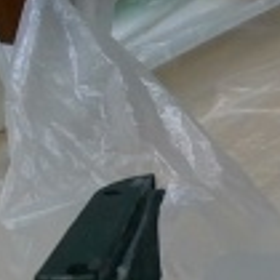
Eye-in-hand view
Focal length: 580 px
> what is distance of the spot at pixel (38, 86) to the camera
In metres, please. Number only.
0.157
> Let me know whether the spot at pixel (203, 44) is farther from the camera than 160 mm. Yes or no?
yes
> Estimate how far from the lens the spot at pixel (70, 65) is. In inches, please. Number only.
6.3
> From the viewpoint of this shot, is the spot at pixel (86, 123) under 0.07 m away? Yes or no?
no
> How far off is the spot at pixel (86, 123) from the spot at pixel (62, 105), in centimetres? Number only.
0.8
